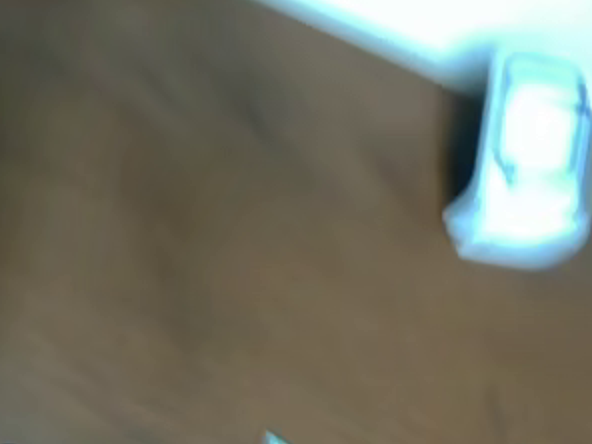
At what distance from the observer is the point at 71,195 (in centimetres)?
43.0

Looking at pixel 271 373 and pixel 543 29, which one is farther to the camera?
pixel 543 29

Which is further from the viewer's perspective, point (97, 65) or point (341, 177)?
point (341, 177)

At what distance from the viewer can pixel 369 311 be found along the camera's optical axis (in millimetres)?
481

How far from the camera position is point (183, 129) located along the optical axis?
47.5 cm

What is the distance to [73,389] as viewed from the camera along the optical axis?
1.284 ft

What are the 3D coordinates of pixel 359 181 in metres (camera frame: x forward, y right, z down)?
(0.515, 0.048, -0.031)

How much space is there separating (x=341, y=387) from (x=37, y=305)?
21.3 centimetres

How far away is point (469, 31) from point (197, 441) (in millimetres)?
368

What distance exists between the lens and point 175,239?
44.6 cm

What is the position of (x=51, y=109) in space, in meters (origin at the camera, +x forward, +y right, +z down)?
(0.444, -0.170, -0.078)

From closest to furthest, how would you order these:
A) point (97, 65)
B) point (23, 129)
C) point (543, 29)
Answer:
point (23, 129)
point (97, 65)
point (543, 29)

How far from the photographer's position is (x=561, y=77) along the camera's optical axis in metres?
0.526

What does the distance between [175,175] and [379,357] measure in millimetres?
197

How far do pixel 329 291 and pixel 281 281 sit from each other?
0.122 ft

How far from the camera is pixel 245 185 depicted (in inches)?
18.85

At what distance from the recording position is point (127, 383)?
0.404 meters

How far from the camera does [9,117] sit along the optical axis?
0.432 m

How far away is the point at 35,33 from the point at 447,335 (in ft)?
1.232

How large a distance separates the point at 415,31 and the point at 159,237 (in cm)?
26.6

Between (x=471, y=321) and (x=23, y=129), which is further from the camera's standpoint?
(x=471, y=321)

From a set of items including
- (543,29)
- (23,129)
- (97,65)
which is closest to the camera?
(23,129)

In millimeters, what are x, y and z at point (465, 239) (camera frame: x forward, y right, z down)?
(512, 130, 14)
